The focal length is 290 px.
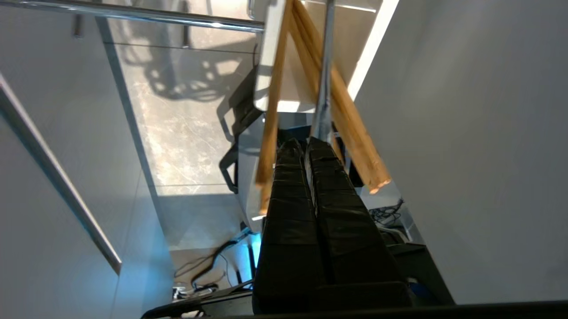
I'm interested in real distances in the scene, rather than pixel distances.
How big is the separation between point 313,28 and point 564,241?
0.18m

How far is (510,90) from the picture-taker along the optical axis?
14.7 centimetres

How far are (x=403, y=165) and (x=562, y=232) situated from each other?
0.11 m

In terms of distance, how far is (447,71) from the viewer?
18.4 centimetres

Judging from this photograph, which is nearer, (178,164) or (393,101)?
(393,101)

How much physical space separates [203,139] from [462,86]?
3.148 feet

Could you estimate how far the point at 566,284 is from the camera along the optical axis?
0.12 m

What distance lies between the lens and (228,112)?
0.98 metres

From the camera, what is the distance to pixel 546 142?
0.425 ft

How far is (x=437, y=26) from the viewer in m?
0.19

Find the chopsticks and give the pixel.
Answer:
(273, 110)

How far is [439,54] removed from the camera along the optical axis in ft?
0.62

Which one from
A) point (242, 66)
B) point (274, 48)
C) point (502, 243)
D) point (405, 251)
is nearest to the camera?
point (502, 243)

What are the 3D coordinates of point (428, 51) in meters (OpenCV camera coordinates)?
(0.101, -0.079, 0.199)

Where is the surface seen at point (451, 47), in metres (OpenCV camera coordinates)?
(0.107, -0.075, 0.181)

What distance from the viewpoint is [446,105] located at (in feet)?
0.60

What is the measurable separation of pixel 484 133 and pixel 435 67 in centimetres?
6.1
